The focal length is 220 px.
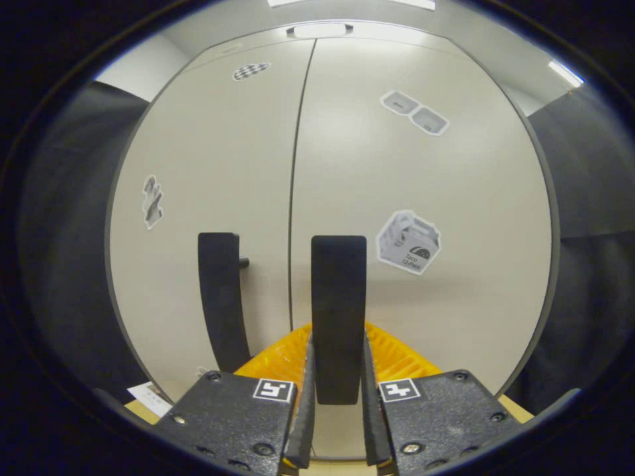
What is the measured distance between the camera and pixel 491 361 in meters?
0.128

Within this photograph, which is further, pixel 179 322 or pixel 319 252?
pixel 179 322

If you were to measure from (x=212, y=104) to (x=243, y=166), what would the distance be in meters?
0.118

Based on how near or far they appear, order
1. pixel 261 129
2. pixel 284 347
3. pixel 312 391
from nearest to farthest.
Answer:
pixel 312 391, pixel 284 347, pixel 261 129

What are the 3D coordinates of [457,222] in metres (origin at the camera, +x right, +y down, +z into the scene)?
(0.110, -0.015, 0.140)

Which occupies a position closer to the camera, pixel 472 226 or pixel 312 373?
pixel 312 373

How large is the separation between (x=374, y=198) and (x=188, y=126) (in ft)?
0.720

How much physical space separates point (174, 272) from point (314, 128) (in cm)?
19.4

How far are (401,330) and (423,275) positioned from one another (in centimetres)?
5.3

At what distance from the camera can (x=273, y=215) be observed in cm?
15.8

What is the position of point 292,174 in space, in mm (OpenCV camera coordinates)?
(-20, -56, 158)

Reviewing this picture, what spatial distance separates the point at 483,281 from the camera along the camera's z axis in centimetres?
13.6

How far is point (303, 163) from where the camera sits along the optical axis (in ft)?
0.514

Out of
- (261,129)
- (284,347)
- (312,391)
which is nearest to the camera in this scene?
(312,391)

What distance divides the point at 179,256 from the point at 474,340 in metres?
0.288

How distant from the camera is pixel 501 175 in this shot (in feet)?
0.442

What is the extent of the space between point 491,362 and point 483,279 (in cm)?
12.1

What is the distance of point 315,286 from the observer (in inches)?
4.41

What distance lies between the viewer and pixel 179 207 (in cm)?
16.9

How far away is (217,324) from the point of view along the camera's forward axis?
0.376 feet

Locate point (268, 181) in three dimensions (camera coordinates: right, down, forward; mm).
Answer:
(-40, -51, 160)

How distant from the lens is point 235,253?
0.115m
